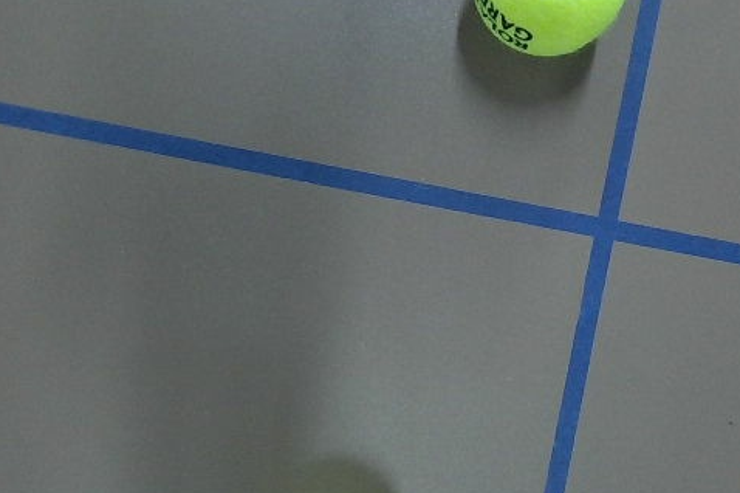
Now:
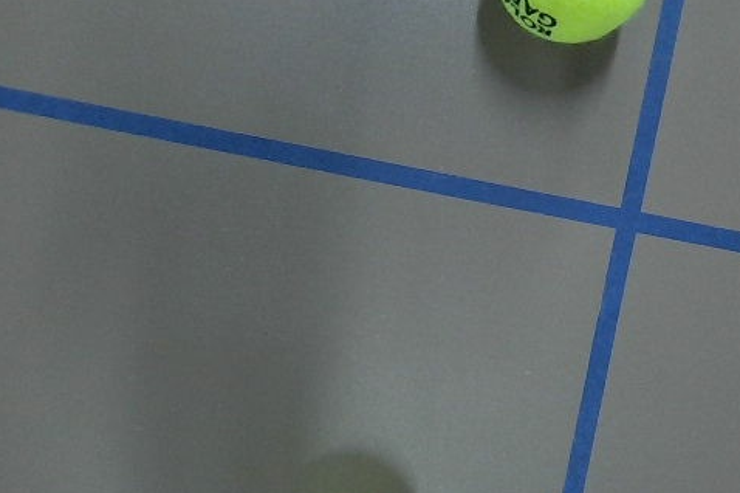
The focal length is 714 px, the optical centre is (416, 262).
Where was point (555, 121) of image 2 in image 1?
[533, 132]
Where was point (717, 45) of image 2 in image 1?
[691, 58]
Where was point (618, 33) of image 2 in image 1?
[594, 46]
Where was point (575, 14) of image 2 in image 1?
[549, 28]
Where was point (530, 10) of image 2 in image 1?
[506, 24]
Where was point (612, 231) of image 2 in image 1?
[590, 240]
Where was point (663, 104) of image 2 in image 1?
[639, 115]
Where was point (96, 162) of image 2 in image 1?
[85, 173]
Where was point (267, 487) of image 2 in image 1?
[253, 492]
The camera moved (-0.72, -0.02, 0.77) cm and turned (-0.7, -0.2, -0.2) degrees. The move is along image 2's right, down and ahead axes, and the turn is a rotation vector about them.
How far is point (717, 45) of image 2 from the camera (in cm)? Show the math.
In image 1: (691, 58)
Lens distortion: small
Corrected for the turn = (691, 58) rotated by (0.7, 0.2, 0.2) degrees = (696, 49)
Disparity in x = 696 - 717 = -21 px
Pixels from centre = 696 - 416 = 280 px
Depth = (focal length * move right - pixels from centre * move ahead) / disparity = (714 * (-0.72) - 280 * 0.77) / (-21) = (-514.08 - 215.6) / (-21) = -729.68 / (-21) = 34.7 cm
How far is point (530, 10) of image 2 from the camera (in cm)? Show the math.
In image 1: (506, 24)
Lens distortion: small
Corrected for the turn = (506, 24) rotated by (0.7, 0.2, 0.2) degrees = (510, 14)
Disparity in x = 510 - 530 = -20 px
Pixels from centre = 510 - 416 = 94 px
Depth = (focal length * move right - pixels from centre * move ahead) / disparity = (714 * (-0.72) - 94 * 0.77) / (-20) = (-514.08 - 72.38) / (-20) = -586.46 / (-20) = 29.3 cm
